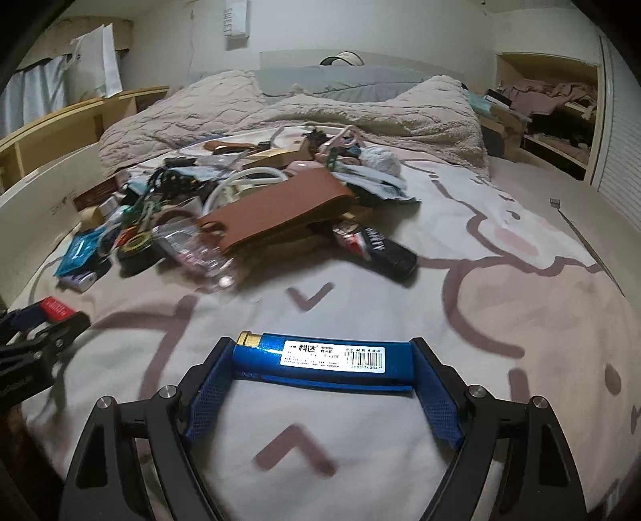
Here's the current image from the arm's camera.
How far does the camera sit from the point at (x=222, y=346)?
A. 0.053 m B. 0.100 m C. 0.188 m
B
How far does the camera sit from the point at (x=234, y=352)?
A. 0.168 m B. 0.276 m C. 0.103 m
C
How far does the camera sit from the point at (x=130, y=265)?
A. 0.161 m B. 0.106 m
A
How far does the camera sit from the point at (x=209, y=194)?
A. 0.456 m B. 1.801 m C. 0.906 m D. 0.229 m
D
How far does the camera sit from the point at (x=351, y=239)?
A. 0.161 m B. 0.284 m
A
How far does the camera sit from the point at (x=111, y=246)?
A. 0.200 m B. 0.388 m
A
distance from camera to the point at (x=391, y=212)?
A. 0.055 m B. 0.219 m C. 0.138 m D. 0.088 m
B
